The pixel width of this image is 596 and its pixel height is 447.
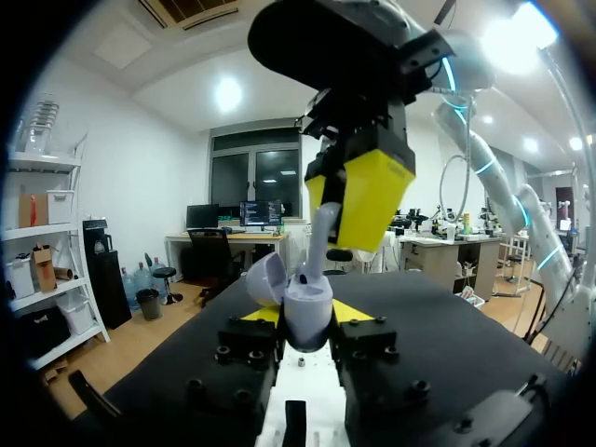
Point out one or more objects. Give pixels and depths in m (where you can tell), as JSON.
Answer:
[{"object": "lavender earbud case", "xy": [307, 315], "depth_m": 0.086}, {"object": "pale earbud", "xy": [318, 243]}]

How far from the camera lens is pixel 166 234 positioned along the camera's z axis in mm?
2256

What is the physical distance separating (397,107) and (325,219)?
0.220 ft

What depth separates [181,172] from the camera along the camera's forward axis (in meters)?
2.53

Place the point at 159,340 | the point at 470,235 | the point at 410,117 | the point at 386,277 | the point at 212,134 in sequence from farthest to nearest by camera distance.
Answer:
1. the point at 212,134
2. the point at 410,117
3. the point at 470,235
4. the point at 159,340
5. the point at 386,277

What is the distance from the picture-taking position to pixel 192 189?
2834 millimetres

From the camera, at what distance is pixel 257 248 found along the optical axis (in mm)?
2404

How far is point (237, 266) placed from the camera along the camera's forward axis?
1.91 metres

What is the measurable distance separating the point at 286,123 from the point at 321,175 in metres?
3.25

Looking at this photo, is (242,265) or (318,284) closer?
(318,284)

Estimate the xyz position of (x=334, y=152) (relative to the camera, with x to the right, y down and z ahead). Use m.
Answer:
(0.016, -0.043, 0.106)

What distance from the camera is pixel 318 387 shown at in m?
0.19

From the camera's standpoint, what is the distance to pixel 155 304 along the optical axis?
4.516ft

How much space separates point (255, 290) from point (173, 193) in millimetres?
3063

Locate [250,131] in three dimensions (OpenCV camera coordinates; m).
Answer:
(-0.988, -1.670, 3.027)

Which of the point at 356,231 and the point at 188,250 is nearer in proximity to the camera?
the point at 356,231

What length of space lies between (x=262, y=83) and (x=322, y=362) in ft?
8.30

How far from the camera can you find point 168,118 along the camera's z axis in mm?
2021
